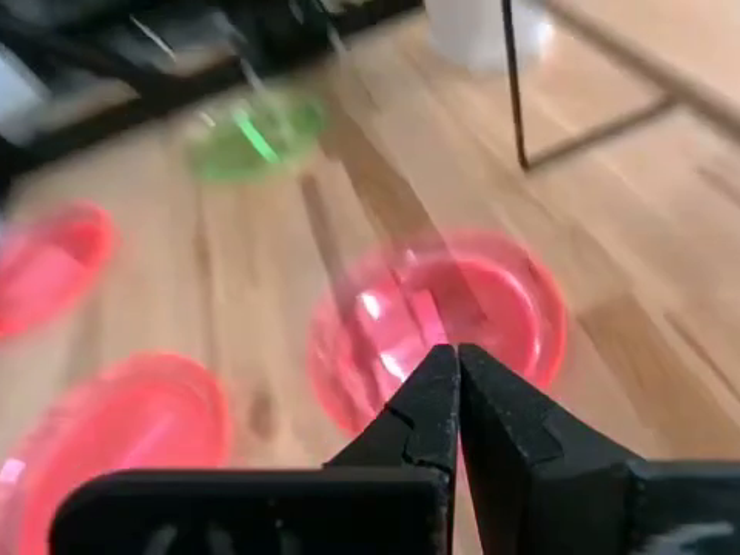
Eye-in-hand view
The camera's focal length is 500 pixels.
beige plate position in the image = beige plate not found
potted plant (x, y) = not in frame
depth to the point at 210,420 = 324 mm
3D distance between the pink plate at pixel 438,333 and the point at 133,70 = 492 mm
